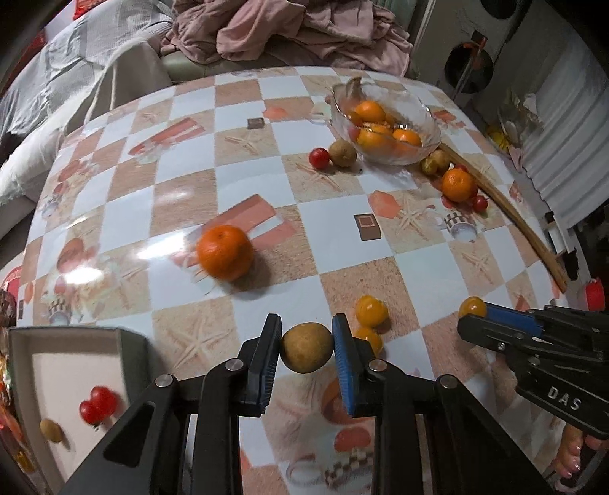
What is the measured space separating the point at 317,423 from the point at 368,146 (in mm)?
229

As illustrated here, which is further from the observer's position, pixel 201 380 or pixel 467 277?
pixel 467 277

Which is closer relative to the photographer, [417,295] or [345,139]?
[417,295]

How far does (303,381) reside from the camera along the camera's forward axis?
0.461 feet

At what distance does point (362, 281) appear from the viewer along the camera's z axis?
0.564 feet

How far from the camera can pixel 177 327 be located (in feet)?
0.472

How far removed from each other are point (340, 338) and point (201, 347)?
101 millimetres

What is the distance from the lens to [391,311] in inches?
6.50

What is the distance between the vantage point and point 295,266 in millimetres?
171

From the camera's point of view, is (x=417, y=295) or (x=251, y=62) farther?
(x=251, y=62)

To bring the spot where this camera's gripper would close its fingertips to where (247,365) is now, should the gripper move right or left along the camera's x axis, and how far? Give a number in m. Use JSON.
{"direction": "left", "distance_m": 0.022}

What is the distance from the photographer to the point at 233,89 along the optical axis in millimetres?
260

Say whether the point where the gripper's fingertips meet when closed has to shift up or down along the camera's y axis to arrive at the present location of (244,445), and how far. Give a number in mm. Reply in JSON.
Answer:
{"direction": "down", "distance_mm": 89}

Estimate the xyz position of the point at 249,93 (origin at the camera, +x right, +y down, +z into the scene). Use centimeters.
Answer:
(-8.0, -23.2, 26.0)

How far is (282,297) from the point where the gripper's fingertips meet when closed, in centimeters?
3.6

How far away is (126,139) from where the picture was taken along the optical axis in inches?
8.46

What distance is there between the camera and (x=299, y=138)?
0.746 ft

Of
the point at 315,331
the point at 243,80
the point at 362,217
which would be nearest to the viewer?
the point at 315,331

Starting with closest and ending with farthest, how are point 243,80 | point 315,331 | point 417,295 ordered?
1. point 315,331
2. point 417,295
3. point 243,80

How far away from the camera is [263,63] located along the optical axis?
54.1cm

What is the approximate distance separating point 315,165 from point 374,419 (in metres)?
0.215

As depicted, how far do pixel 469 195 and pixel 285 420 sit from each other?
0.265m

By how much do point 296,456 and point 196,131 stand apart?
0.323 m

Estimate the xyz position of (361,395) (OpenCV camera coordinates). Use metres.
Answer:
(0.018, 0.045, 0.067)

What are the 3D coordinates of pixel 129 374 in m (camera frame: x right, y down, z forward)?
(-0.109, 0.070, 0.100)

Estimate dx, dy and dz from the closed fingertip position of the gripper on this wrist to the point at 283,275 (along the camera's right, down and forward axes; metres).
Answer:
(-0.016, -0.024, 0.037)

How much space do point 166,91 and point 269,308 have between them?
0.377 m
